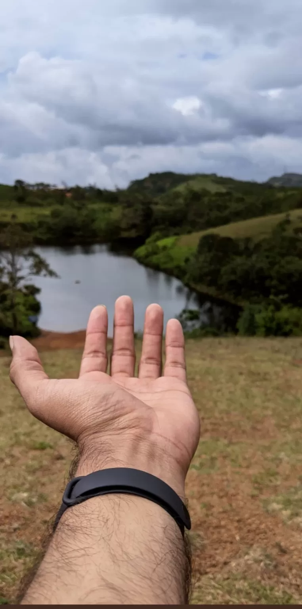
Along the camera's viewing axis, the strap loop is 29.5 cm out.
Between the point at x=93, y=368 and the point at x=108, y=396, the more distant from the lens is the point at x=93, y=368.
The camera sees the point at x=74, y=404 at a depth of 36.6 cm.
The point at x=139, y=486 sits 29.5 cm from the camera.
